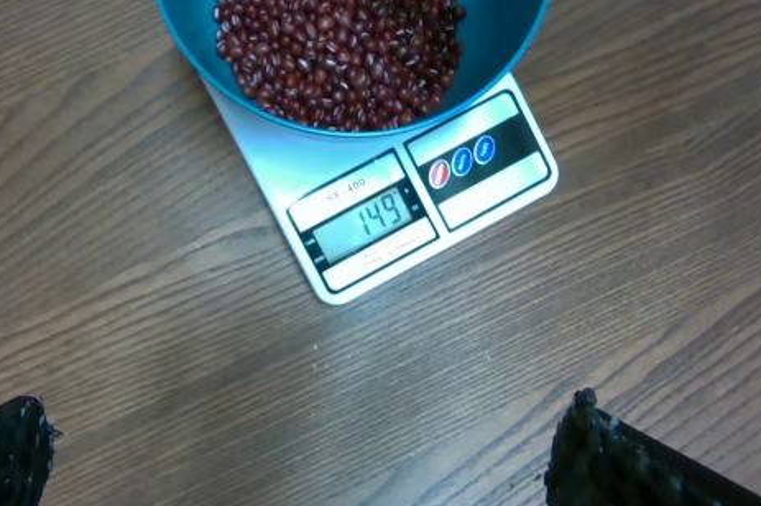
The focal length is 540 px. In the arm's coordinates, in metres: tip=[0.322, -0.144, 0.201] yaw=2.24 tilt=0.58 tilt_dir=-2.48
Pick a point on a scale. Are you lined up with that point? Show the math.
Scale: pixel (442, 191)
Going straight down, the gripper lands at: (304, 346)
Error right in the picture ≈ 0.074 m
Error up in the picture ≈ 0.086 m
Picture right, in the arm's axes = (cos(yaw), sin(yaw)) = (cos(2.24), sin(2.24)) = (-0.620, 0.784)
Picture up, in the arm's axes = (-sin(yaw), cos(yaw)) = (-0.784, -0.620)
Move = error right · picture right + error up · picture up = 0.074 · (-0.620, 0.784) + 0.086 · (-0.784, -0.620) = (-0.113, 0.005) m
New position = tip + move = (0.322, -0.144) + (-0.113, 0.005) = (0.209, -0.139) m
Distance to move = √((-0.113)² + 0.005²) = 0.113 m
Lined up (within 0.02 m)? 0.113 ≥ 0.02, so no
